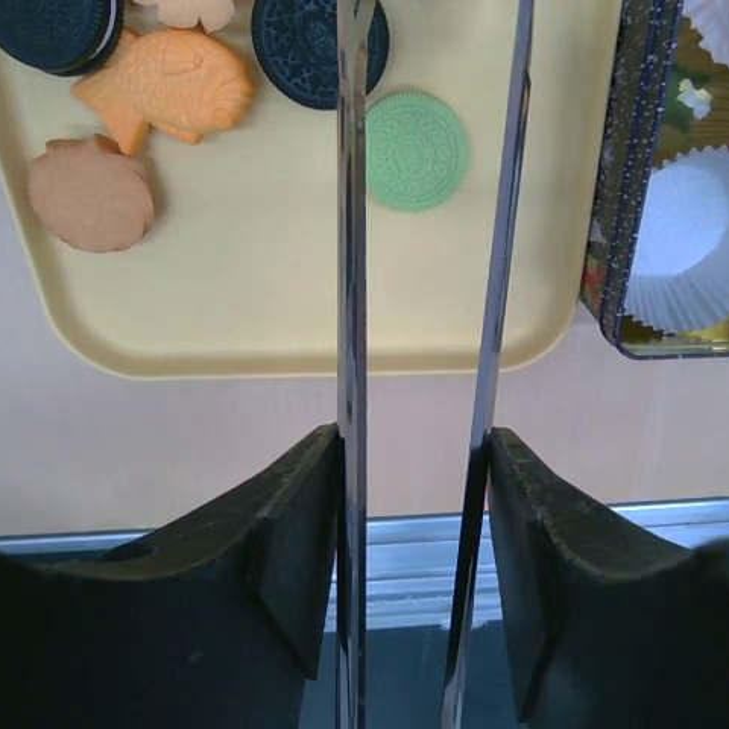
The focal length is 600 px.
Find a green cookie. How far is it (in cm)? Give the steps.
Pixel: (416, 149)
Edge pixels: (419, 90), (419, 210)
Size in the image = 210 - 90 = 120 px
Real size ≈ 4.3 cm
Distance = focal length × real size / size in the image = 600 × 4.3 / 120 = 21.5 cm
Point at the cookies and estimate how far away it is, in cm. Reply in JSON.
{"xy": [169, 84], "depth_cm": 19.7}
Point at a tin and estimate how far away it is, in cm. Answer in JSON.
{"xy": [612, 228], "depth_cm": 21.4}
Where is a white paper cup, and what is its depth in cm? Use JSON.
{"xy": [685, 236], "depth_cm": 24.3}
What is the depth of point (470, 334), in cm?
27.2
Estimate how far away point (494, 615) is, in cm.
37.5
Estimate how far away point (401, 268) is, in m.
0.253
